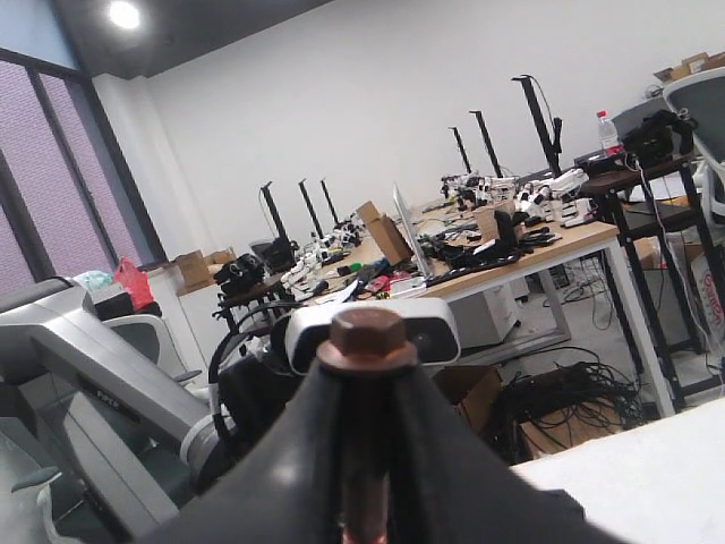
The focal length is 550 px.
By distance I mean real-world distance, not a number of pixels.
dist the point at (x=321, y=415) to the point at (x=93, y=379)? Roughly is fine. Spell it out.
Thirty-seven centimetres
Is the point at (x=230, y=520) or is the point at (x=321, y=415) the farther one from the camera?
The point at (x=321, y=415)
what depth is the point at (x=392, y=468) at
Roughly is fine. Spell it out.
Eleven centimetres
Depth-wise, which is further back, the point at (x=58, y=66) or the point at (x=9, y=272)?
The point at (x=58, y=66)
which one closer to camera, the point at (x=588, y=515) or the point at (x=93, y=379)?
The point at (x=93, y=379)
